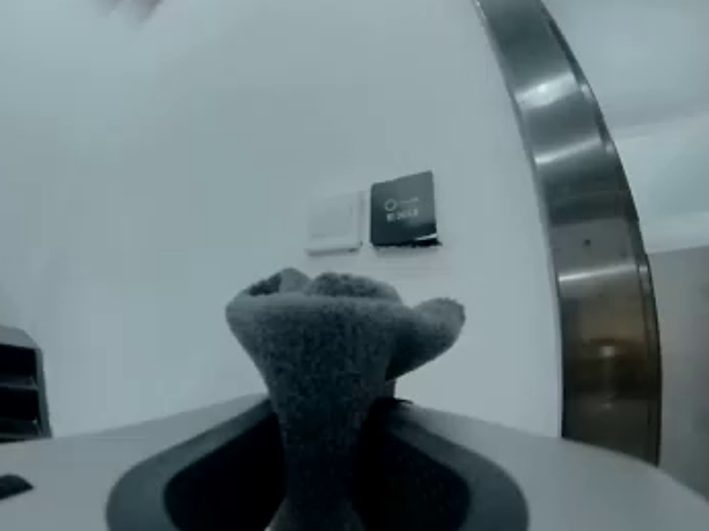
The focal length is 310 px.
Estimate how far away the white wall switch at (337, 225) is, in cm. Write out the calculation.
True size ≈ 8.1 cm
Edges: (337, 195), (337, 253)
Size in pixels = 253 - 195 = 58 px
Depth = focal length * true size / size in pixels = 310 * 8.1 / 58 = 43.3 cm
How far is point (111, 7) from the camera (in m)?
2.339
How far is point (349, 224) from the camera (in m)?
0.402
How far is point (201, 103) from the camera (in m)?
0.816
